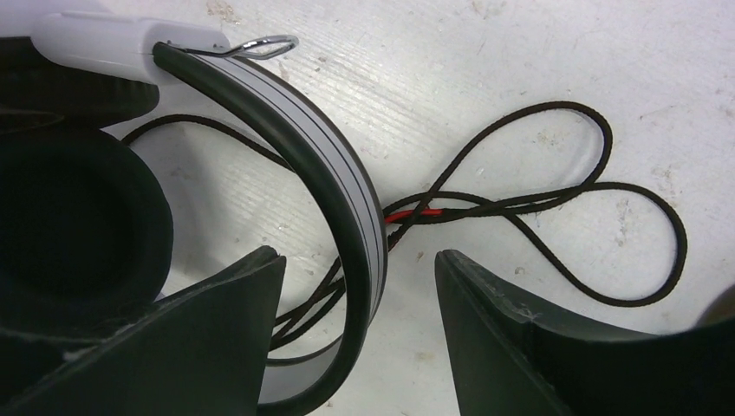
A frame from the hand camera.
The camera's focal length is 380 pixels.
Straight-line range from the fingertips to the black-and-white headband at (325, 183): 5.5cm.
